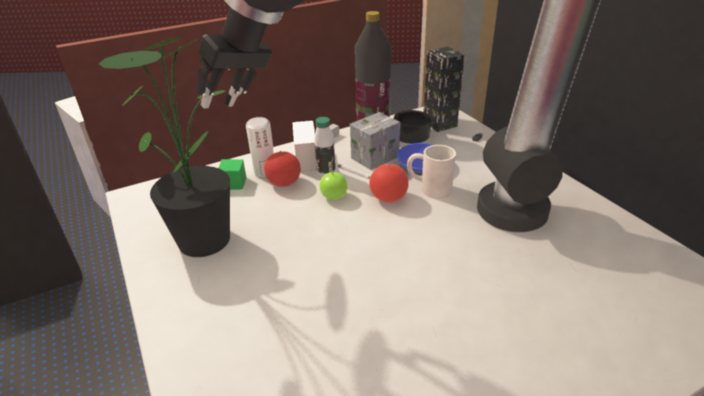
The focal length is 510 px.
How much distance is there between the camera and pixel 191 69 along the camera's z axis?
146.9 cm

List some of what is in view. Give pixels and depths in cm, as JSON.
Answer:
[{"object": "bottle", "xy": [324, 148], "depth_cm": 113.5}, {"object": "cube", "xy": [234, 172], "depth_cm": 113.1}, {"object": "box", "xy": [443, 87], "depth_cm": 128.2}]

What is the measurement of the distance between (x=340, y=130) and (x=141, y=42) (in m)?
0.58

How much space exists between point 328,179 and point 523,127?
1.326ft

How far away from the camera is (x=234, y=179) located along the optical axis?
114.2 centimetres

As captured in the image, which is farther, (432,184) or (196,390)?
(432,184)

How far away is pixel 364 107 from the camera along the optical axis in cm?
128.0

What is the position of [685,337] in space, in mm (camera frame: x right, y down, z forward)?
(515, 215, 786)

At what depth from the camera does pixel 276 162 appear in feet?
3.66

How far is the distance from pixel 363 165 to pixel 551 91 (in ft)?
1.59

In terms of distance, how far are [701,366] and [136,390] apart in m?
1.51

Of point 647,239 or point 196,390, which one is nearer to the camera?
point 196,390

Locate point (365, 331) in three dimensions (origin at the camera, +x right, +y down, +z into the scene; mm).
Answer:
(22, 213, 815)

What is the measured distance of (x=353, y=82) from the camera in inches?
68.91

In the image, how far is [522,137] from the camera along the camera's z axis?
92.4cm

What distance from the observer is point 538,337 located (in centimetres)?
79.4

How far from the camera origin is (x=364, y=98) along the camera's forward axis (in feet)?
4.15

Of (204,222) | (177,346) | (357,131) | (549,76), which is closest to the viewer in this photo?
(177,346)
